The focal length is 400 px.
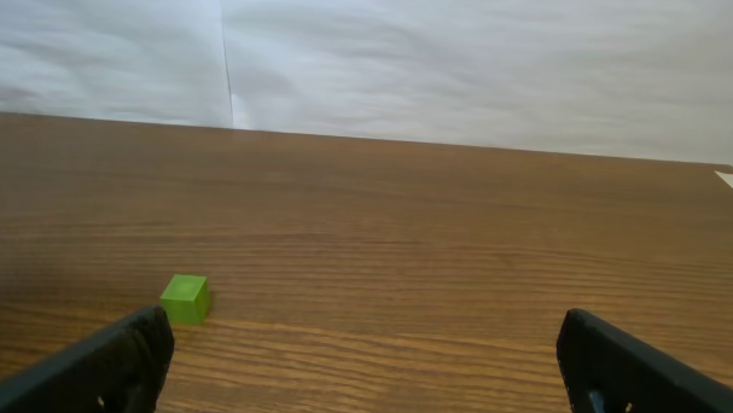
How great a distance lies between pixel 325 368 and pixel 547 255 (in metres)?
0.262

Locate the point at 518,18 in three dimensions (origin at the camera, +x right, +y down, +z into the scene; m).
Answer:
(0.206, -0.254, 0.535)

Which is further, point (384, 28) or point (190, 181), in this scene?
point (384, 28)

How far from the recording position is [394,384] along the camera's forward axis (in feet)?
0.904

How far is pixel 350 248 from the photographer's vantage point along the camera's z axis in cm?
40.3

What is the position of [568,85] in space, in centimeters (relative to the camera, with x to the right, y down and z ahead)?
(29.5, -17.8, 58.0)

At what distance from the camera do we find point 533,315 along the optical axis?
1.110ft

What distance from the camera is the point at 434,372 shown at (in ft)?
0.936

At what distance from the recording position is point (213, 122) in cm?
64.0

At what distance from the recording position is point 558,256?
1.349 ft

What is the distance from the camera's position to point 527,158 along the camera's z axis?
2.006 feet

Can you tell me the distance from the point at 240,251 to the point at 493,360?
0.247 meters

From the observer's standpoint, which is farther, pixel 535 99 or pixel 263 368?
pixel 535 99

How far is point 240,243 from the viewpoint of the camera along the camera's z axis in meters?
0.398

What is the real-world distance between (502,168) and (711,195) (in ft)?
0.929

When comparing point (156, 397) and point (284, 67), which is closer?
point (156, 397)

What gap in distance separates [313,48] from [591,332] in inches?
22.07
